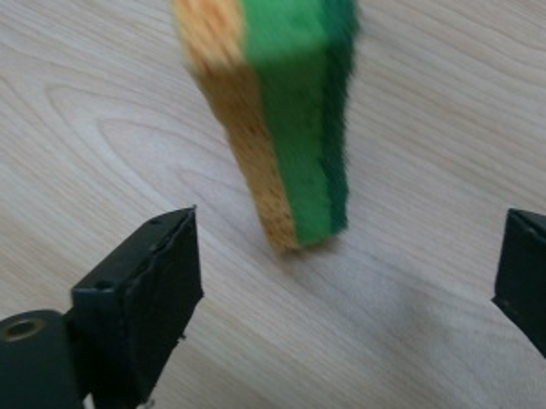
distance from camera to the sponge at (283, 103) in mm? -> Its depth is about 63 mm.
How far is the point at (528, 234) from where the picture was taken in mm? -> 77 mm, roughly.
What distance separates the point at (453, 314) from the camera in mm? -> That's 126 mm.
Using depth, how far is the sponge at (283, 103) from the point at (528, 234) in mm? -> I get 58 mm.
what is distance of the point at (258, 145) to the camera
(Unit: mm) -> 72 mm from the camera.
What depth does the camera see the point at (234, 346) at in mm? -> The camera is 129 mm from the point at (234, 346).
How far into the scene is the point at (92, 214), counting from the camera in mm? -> About 149 mm.
